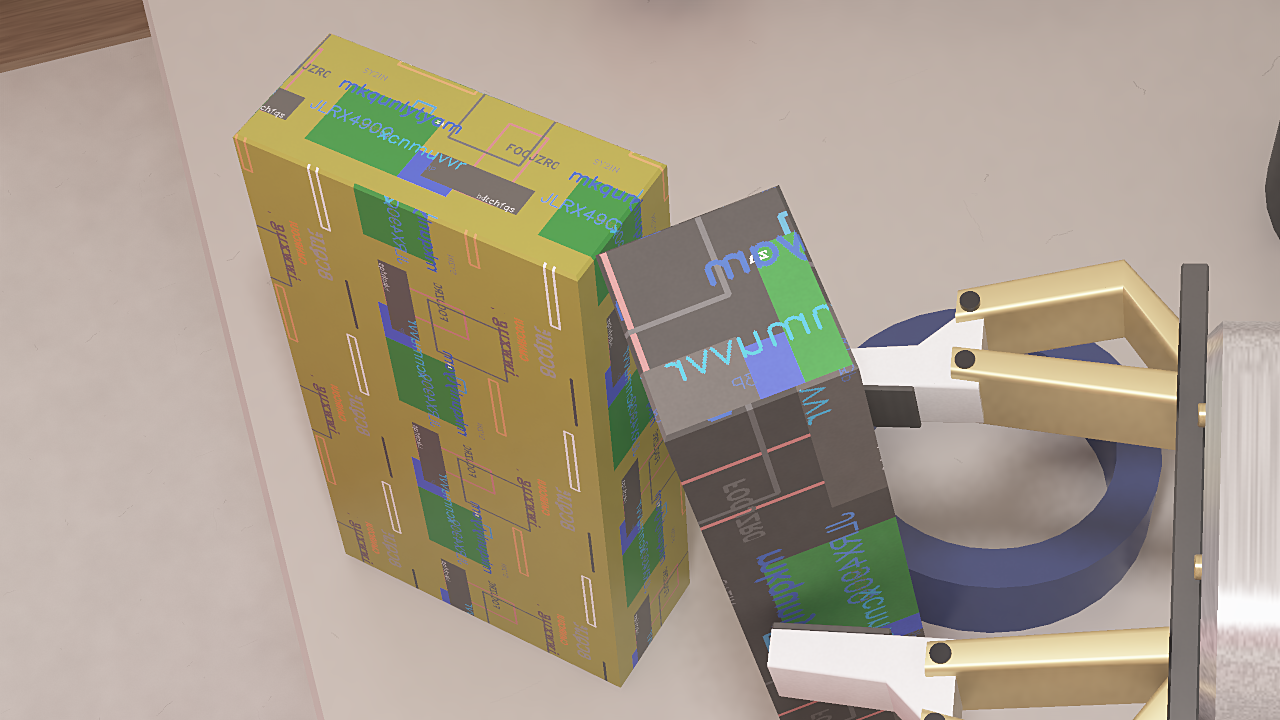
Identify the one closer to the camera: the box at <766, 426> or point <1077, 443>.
the box at <766, 426>
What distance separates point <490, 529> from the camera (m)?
0.609 m
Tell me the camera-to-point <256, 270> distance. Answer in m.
0.744 m
